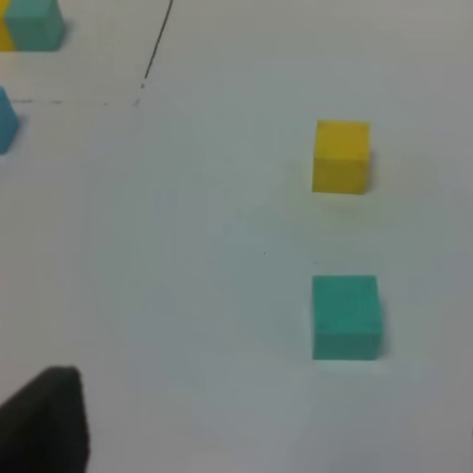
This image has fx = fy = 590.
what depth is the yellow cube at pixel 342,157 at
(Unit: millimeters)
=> 438
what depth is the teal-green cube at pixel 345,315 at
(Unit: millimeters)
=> 360
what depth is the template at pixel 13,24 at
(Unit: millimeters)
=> 574
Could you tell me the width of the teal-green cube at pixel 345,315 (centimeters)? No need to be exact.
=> 4
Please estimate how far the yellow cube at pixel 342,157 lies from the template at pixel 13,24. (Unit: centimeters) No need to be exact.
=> 36
